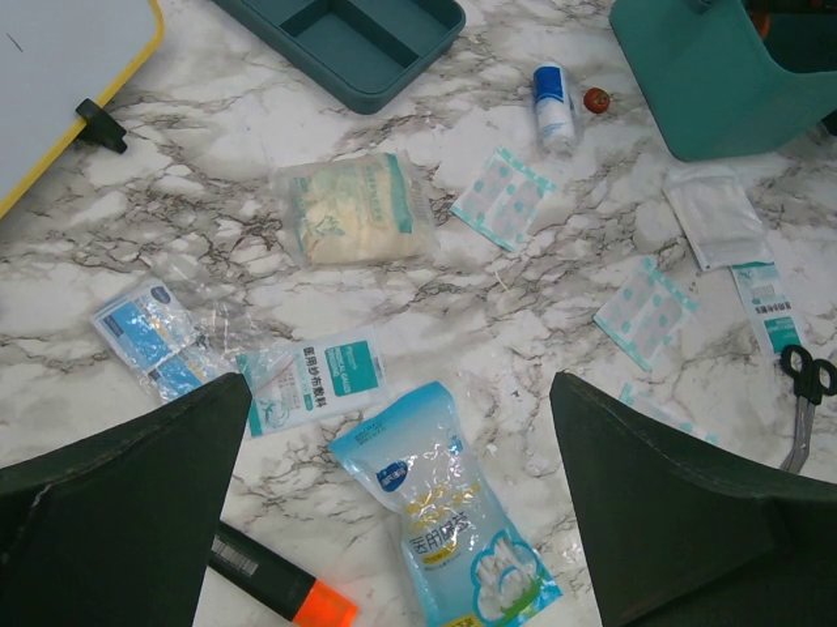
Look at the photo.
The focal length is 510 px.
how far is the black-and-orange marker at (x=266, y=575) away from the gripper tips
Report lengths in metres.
0.228
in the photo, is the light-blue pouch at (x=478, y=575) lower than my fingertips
yes
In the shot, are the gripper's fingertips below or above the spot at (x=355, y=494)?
above
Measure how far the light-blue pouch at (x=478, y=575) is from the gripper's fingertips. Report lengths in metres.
0.235
